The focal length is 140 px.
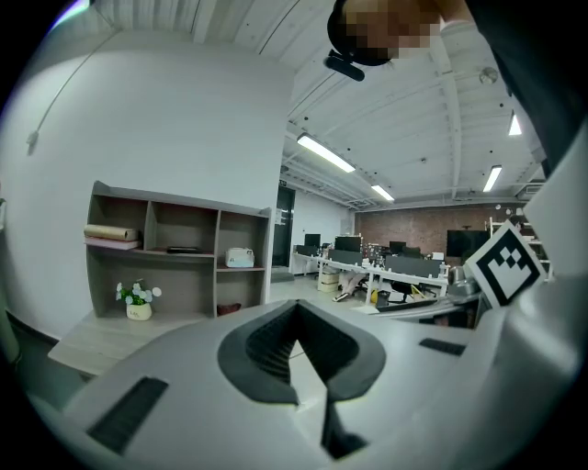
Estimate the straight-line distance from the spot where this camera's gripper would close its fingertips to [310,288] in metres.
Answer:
2.14

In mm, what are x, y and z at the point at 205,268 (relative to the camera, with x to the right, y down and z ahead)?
(-328, 120, 454)

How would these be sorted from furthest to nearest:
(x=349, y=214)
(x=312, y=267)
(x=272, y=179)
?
(x=349, y=214), (x=312, y=267), (x=272, y=179)

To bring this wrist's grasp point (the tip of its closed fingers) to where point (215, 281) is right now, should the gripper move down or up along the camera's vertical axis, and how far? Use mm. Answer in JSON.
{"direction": "down", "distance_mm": 97}

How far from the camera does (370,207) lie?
10.264 ft

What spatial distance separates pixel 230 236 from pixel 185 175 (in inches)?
11.00

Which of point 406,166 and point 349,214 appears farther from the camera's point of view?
point 349,214

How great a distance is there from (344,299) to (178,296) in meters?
1.83

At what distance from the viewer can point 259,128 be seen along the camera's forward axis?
53.9cm

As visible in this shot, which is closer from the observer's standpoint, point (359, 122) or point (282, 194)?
point (359, 122)

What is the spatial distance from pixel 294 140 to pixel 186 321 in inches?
69.46

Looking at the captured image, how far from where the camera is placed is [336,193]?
2.83 m

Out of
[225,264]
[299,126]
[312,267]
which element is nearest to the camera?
[225,264]

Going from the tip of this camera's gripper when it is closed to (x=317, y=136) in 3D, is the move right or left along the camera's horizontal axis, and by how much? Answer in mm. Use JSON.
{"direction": "right", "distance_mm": 256}

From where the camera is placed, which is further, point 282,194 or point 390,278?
point 282,194

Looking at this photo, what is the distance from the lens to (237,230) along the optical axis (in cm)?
51.7

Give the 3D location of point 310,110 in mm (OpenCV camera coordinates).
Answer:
(148, -1133, 979)

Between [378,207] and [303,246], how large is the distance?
214.3 centimetres

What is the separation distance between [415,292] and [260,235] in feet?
3.97

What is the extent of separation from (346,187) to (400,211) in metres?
1.47

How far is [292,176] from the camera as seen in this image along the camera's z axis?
7.573 feet

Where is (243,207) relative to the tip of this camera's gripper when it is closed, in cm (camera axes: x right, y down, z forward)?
(-20.5, -16.6, 41.1)

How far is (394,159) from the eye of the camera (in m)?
1.46

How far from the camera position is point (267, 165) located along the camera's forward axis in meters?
0.58

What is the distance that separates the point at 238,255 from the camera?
18.63 inches

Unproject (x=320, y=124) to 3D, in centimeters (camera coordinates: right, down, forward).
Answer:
(26.5, -112.2, 114.1)

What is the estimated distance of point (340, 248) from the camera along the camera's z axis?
1.81 meters
